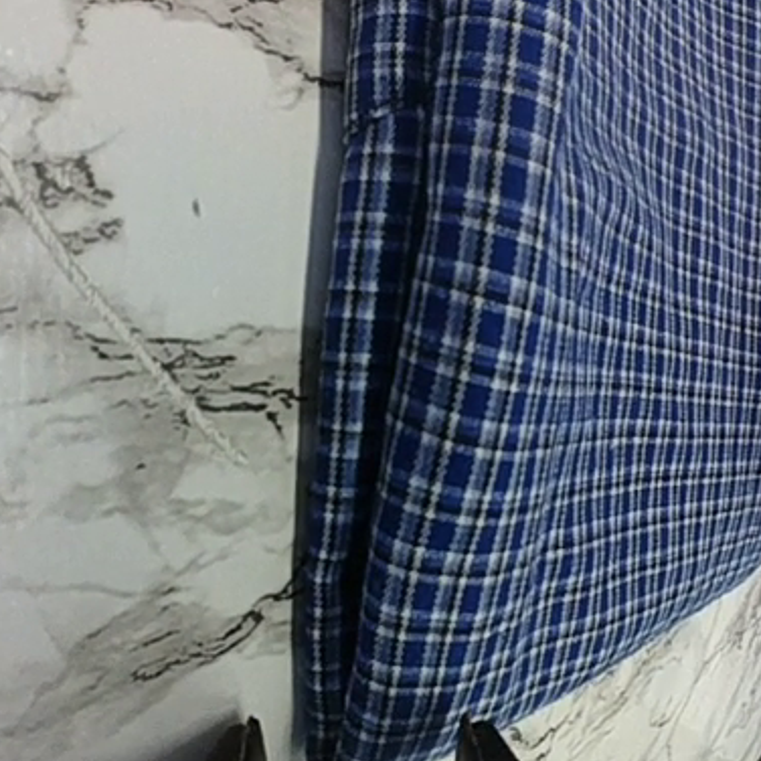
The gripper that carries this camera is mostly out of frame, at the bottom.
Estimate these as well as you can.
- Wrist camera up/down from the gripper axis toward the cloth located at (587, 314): Up.
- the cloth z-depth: 0.112 m.
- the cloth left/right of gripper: Right.
